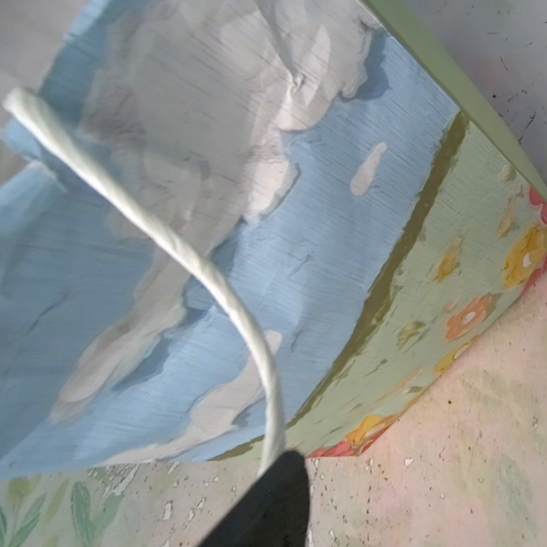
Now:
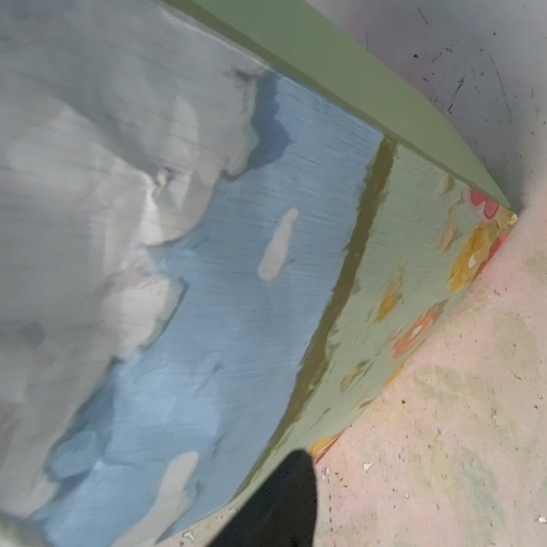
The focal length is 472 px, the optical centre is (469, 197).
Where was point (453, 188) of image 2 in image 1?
[513, 180]
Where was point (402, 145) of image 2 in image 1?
[473, 123]
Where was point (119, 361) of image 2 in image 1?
[244, 222]
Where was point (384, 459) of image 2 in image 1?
[426, 456]
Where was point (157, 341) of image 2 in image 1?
[271, 214]
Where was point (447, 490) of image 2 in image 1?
[483, 494]
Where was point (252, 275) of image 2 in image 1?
[346, 186]
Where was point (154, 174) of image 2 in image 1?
[295, 76]
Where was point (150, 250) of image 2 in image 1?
[281, 133]
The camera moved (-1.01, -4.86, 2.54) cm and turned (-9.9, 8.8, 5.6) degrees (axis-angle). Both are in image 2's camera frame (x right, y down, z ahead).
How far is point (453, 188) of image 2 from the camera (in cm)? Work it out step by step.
Same point in image 1: (513, 180)
Lens distortion: small
Without the rotation = (513, 180) rotated by (9.9, -8.8, -5.6) degrees = (434, 96)
Shift in y = 96 - 188 = -92 px
Pixels from centre = 96 - 197 = -101 px
Depth = (focal length * move down - pixels from centre * move ahead) / shift = (472 * (-4.86) - (-101) * 2.54) / (-92) = (-2293.92 - (-256.54)) / (-92) = -2037.38 / (-92) = 22.1 cm
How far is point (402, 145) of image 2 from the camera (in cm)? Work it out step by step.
Same point in image 1: (473, 123)
Lens distortion: small
Without the rotation = (473, 123) rotated by (9.9, -8.8, -5.6) degrees = (387, 38)
Shift in y = 38 - 145 = -107 px
Pixels from centre = 38 - 197 = -159 px
Depth = (focal length * move down - pixels from centre * move ahead) / shift = (472 * (-4.86) - (-159) * 2.54) / (-107) = (-2293.92 - (-403.86)) / (-107) = -1890.06 / (-107) = 17.7 cm
